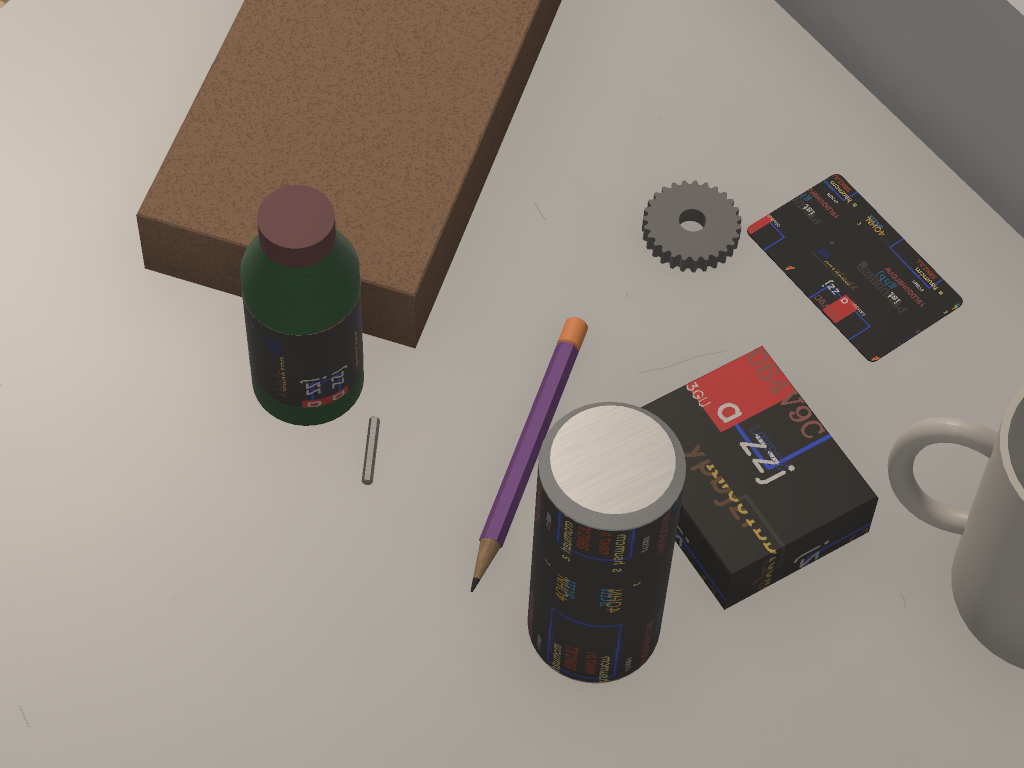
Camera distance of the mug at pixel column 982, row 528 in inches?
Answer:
Its depth is about 40.0 in.
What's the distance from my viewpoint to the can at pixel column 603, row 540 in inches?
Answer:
About 37.1 in from the camera.
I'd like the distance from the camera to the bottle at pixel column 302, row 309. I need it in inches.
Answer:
Looks like 40.7 in.
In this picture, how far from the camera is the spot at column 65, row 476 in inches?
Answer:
Approximately 42.9 in.
